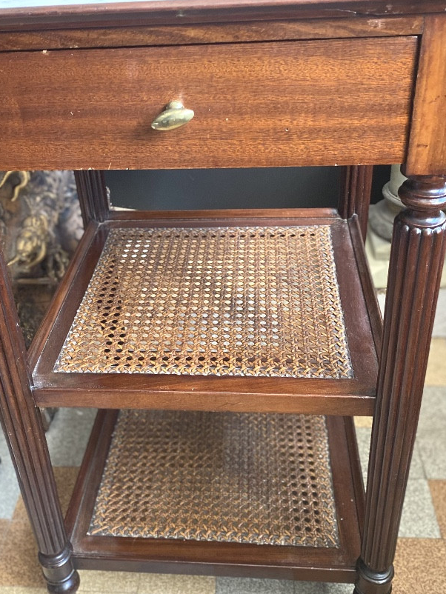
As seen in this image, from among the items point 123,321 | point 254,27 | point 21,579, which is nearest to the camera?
point 254,27

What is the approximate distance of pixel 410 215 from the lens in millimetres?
609

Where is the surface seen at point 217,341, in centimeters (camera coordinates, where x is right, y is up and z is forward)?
(-1, -5, 81)

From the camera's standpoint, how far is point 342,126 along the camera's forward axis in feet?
1.86

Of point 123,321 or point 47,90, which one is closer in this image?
point 47,90

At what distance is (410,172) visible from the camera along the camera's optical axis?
575 millimetres

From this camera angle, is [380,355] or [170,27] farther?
[380,355]

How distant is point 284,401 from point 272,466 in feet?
1.12

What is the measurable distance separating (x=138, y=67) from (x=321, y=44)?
156 mm

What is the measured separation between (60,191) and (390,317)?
791mm

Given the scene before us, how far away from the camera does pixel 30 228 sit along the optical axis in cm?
113

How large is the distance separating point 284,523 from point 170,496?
172mm

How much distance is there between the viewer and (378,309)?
837 mm

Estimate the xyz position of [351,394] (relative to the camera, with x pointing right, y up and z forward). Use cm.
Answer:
(14, -11, 73)

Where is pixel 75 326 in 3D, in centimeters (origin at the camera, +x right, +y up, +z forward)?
(-19, -4, 84)

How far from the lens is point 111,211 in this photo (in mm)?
1066

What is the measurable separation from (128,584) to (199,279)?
1.57 feet

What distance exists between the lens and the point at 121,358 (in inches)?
31.0

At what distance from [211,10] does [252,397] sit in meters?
0.41

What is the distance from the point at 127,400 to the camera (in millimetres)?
751

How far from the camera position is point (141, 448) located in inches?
42.4

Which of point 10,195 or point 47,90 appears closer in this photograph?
point 47,90

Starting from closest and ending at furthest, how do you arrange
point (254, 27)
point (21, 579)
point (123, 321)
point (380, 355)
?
point (254, 27)
point (380, 355)
point (123, 321)
point (21, 579)
